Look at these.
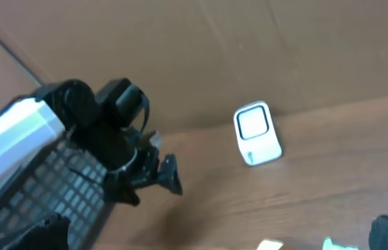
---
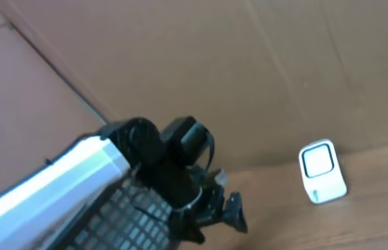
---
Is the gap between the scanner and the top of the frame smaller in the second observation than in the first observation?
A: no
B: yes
A
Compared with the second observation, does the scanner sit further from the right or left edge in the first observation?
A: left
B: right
B
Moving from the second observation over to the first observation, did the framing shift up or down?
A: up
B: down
B
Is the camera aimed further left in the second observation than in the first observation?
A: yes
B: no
A
